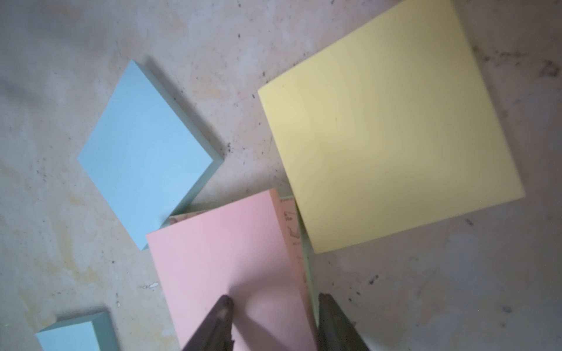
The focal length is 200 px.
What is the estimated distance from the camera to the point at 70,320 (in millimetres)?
163

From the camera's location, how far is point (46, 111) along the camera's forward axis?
0.156 meters

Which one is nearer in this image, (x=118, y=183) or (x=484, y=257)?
(x=484, y=257)

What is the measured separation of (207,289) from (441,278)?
0.100m

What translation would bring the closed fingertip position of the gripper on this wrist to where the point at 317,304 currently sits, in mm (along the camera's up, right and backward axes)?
(-6, 19, -4)

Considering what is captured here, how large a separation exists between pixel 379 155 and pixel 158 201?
11.8 centimetres

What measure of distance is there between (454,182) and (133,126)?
0.523ft

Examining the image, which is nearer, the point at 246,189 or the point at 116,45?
the point at 246,189

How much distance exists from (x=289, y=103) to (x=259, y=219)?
0.049m

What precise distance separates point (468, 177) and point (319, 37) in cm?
8.0

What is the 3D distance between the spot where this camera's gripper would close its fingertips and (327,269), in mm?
27

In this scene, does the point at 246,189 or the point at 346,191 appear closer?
the point at 346,191

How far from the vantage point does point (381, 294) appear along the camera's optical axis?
90mm

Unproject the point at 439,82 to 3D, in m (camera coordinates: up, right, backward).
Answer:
(0.034, 0.058, -0.071)

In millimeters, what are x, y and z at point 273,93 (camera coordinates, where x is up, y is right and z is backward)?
(38, -2, -90)

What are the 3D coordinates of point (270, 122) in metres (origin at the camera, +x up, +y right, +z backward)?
(0.026, -0.003, -0.091)

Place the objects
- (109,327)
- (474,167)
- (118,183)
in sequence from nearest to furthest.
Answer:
(474,167) < (118,183) < (109,327)

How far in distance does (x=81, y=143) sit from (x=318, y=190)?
177 millimetres

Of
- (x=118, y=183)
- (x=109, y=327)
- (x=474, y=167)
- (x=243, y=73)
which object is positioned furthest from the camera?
(x=109, y=327)

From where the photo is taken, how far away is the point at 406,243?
85 millimetres

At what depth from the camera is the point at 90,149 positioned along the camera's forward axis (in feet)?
0.427

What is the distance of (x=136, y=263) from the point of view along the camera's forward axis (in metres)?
0.139

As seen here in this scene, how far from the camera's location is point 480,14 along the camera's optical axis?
73 mm

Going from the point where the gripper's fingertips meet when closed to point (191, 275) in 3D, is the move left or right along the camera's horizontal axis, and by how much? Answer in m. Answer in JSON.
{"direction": "left", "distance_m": 0.040}

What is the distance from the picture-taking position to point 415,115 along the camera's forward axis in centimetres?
7.4

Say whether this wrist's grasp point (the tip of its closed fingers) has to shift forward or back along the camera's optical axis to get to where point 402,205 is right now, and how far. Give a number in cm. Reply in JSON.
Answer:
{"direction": "back", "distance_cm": 1.9}

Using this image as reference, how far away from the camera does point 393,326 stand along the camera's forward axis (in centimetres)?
8.9
